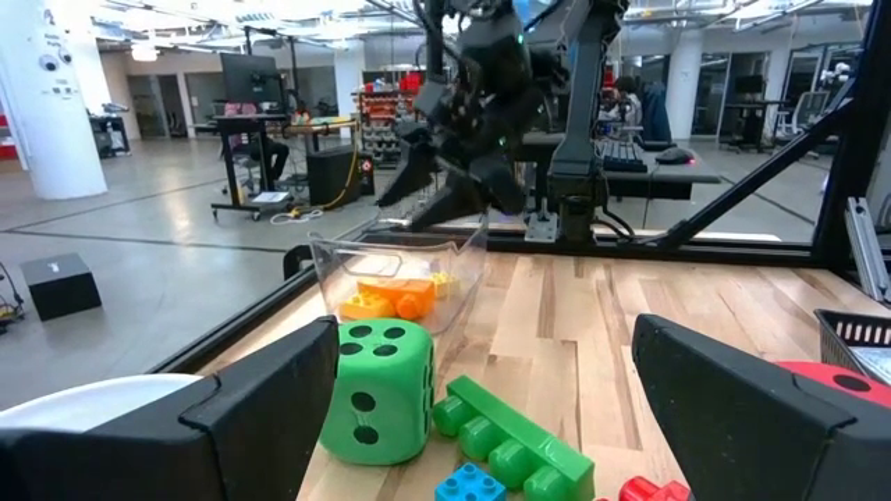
Input: Do we move right or left to line up with the long green brick near (x=508, y=439)?
Output: right
Input: What side-to-side motion aligns the claw with the green die near (x=373, y=390) in millimeters? No need to be exact.
Output: left 61 mm
Input: How far does the TCP still need to travel forward to reach the level of the long green brick near (x=508, y=439) in millimeters? No need to be exact.
Output: about 148 mm
Input: Along the approach axis only, how far from the fingertips to the green die near (x=373, y=390) in millimeters? No need to be exact.
Output: about 152 mm
